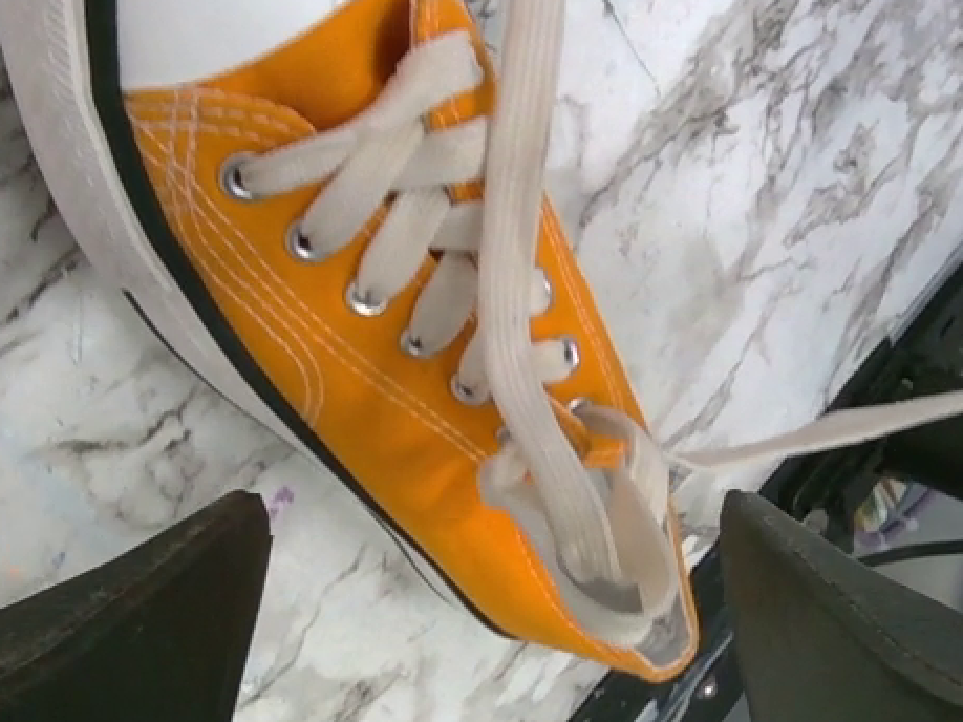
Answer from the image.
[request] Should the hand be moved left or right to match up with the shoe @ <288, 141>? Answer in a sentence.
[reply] Aligning the TCP with the shoe @ <288, 141> requires a shift to the left.
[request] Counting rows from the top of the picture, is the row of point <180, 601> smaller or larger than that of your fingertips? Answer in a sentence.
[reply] The row number is larger for point <180, 601>.
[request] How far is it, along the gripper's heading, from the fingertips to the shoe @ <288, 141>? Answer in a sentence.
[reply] Only counting the approach direction, the shoe @ <288, 141> is forward of the fingertip plane by 5.2 cm.
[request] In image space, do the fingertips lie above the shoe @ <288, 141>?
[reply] No.
